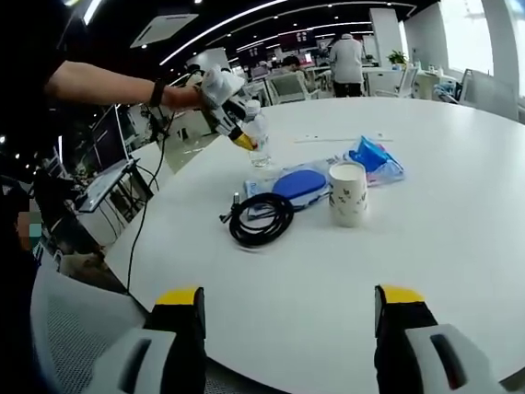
**Question:** Compared with the spot now at the image centre, does the cup slip out of the picture earlier or later when the camera turns right?
**Answer:** later

**Question:** If each half of the frame held a separate inventory, which half's inventory, right or left, would be missing the cup?
**Answer:** left

